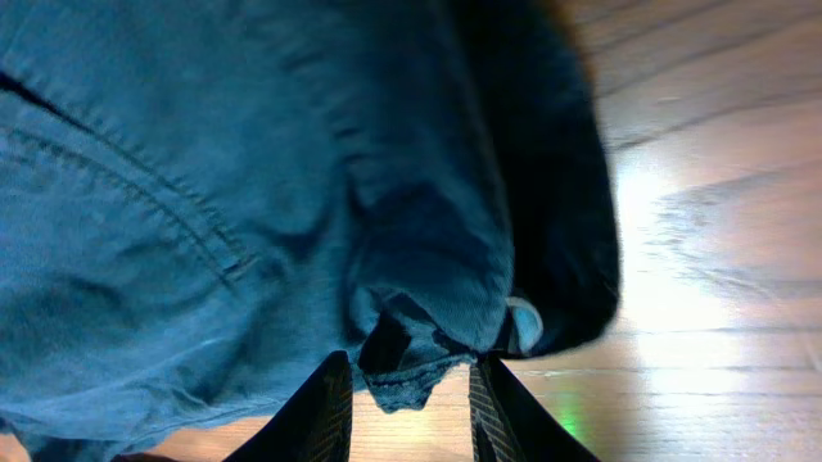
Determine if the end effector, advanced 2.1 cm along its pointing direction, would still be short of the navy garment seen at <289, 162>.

yep

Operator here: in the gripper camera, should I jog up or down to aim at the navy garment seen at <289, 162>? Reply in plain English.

That's a move up.

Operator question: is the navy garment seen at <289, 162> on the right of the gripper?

nope

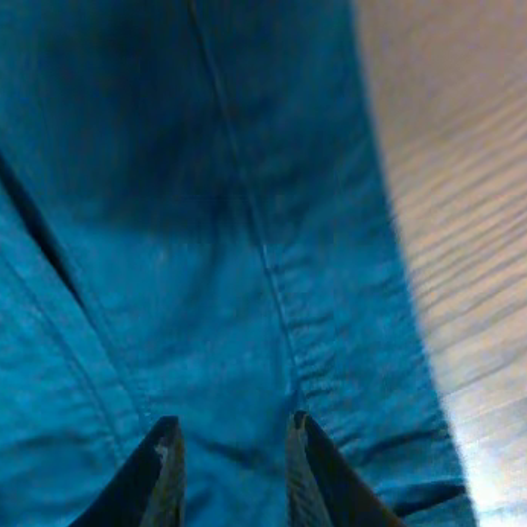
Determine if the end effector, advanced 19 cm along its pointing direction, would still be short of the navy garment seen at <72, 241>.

nope

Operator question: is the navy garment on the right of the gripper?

nope

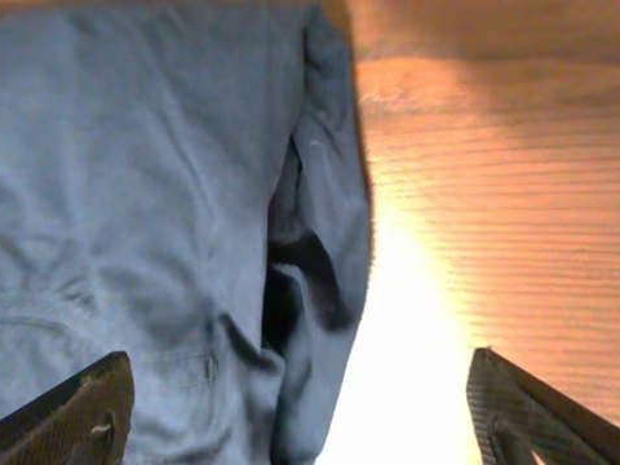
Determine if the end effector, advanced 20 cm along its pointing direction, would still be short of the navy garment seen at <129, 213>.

nope

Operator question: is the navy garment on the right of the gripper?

nope

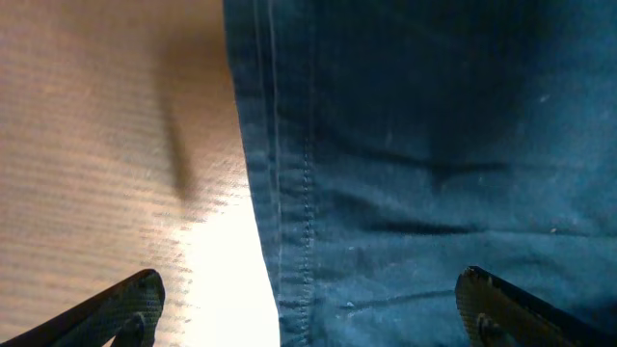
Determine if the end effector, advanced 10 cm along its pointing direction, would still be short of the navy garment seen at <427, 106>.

nope

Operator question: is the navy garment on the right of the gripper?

yep

